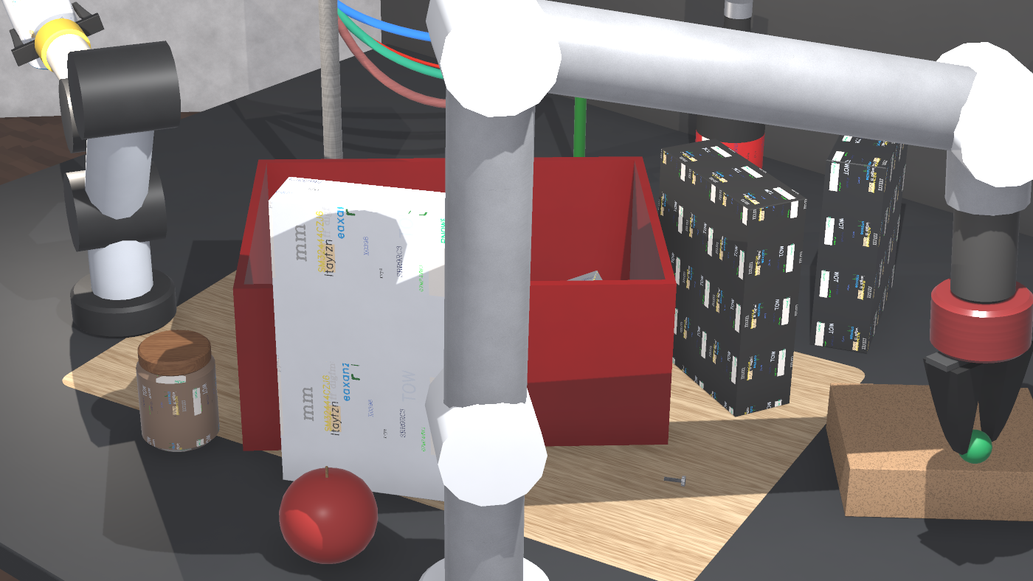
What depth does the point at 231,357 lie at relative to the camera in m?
1.944

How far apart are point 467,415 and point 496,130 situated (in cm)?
22.6

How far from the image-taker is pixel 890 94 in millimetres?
1376

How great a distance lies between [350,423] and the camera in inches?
66.67

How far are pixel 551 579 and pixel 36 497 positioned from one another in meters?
0.476

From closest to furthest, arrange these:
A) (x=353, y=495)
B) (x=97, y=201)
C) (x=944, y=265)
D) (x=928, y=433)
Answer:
1. (x=353, y=495)
2. (x=928, y=433)
3. (x=97, y=201)
4. (x=944, y=265)

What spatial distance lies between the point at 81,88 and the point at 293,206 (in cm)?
27.1

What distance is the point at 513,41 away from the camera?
128.5 cm

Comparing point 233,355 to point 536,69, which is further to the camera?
point 233,355

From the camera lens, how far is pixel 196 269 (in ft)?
6.982

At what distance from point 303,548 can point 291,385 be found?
167 mm

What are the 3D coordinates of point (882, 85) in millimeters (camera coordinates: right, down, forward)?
(264, -148, 1375)

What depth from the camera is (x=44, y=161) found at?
14.797 ft

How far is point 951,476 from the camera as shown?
5.482 feet

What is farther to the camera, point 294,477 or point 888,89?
point 294,477

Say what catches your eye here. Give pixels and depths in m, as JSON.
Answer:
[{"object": "jar", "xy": [177, 391], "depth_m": 1.744}]

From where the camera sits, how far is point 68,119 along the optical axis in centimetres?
208.2

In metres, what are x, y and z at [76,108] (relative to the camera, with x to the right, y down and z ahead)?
(-0.414, -0.172, 1.787)
